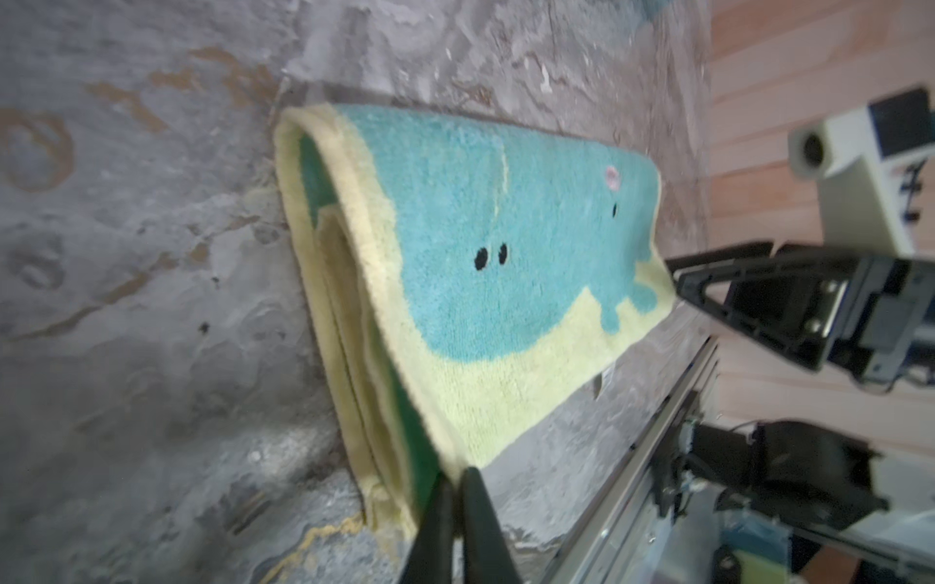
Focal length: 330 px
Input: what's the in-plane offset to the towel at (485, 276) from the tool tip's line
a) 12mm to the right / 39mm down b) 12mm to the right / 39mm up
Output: b) 12mm to the right / 39mm up
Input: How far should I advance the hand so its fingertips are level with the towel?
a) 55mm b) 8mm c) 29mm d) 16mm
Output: a) 55mm
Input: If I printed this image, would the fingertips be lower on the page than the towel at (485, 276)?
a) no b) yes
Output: b) yes
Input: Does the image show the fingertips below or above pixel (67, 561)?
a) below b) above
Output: b) above
